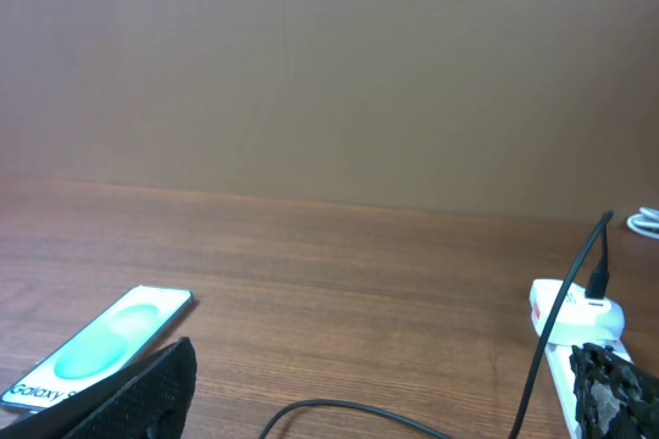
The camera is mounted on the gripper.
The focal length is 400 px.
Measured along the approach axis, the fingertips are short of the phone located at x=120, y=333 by 19.9 centimetres.
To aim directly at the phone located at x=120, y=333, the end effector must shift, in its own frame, down.
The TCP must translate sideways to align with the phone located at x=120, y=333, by 23.7 centimetres left.
